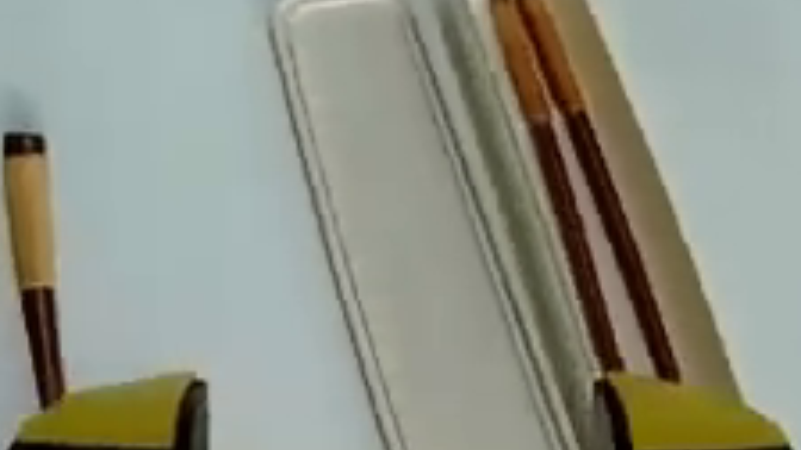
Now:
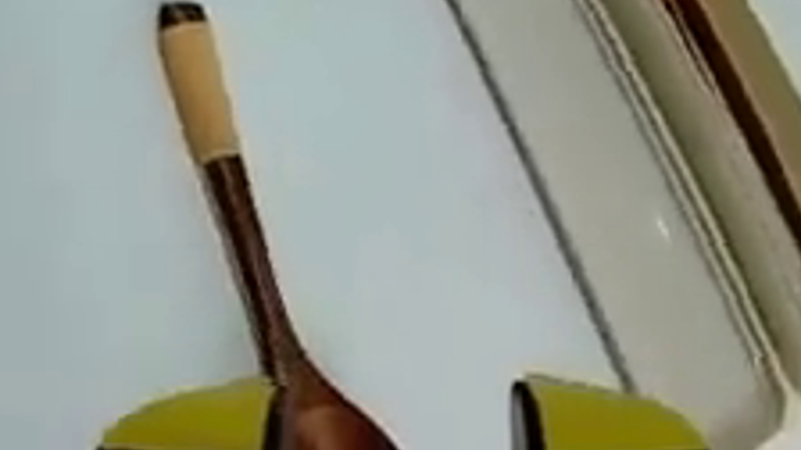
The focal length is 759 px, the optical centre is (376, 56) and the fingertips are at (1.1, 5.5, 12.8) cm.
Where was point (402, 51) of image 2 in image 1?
[241, 180]
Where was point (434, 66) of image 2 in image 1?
[270, 195]
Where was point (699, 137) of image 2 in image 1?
[544, 278]
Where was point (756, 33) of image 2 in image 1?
[644, 159]
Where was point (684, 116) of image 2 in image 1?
[534, 252]
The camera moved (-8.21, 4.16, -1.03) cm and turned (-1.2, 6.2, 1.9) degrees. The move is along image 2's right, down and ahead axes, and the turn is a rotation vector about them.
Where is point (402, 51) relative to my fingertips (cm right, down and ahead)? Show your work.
In image 1: (241, 180)
Lens distortion: small
Corrected for the turn = (241, 180) rotated by (1.2, -6.2, -1.9) degrees = (159, 173)
Shift in x = 159 - 402 = -243 px
Pixels from centre = 159 - 376 = -217 px
Depth = (focal length * move right - pixels from centre * move ahead) / shift = (759 * (-8.21) - (-217) * (-1.03)) / (-243) = (-6231.39 - 223.51) / (-243) = -6454.9 / (-243) = 26.6 cm
Right of the camera = (x - centre x) * depth / focal length = (402 - 376) * 26.6 / 759 = 0.9 cm
Down from the camera = (y - centre y) * depth / focal length = (51 - 56) * 26.6 / 759 = -0.2 cm
Offset = (right, down, depth) - fingertips = (0.9, -0.2, 26.6) - (1.1, 5.5, 12.8) = (-0.2, -5.7, 13.8) cm
Between the fingers? no
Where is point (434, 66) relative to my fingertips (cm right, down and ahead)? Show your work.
In image 1: (270, 195)
Lens distortion: small
Corrected for the turn = (270, 195) rotated by (1.2, -6.2, -1.9) degrees = (190, 186)
Shift in x = 190 - 434 = -244 px
Pixels from centre = 190 - 376 = -186 px
Depth = (focal length * move right - pixels from centre * move ahead) / shift = (759 * (-8.21) - (-186) * (-1.03)) / (-244) = (-6231.39 - 191.58) / (-244) = -6422.97 / (-244) = 26.3 cm
Right of the camera = (x - centre x) * depth / focal length = (434 - 376) * 26.3 / 759 = 2.0 cm
Down from the camera = (y - centre y) * depth / focal length = (66 - 56) * 26.3 / 759 = 0.3 cm
Offset = (right, down, depth) - fingertips = (2.0, 0.3, 26.3) - (1.1, 5.5, 12.8) = (0.9, -5.2, 13.5) cm
Between the fingers? no
